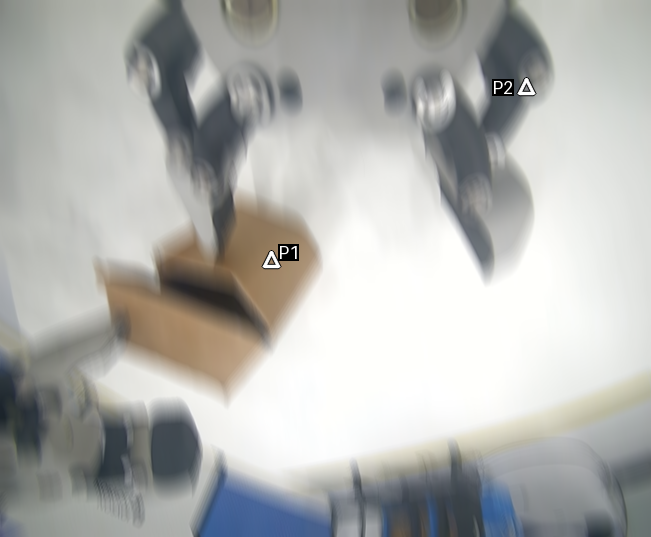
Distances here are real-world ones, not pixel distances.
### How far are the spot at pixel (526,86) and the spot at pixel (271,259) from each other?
12 centimeters

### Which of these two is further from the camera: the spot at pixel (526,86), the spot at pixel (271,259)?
the spot at pixel (271,259)

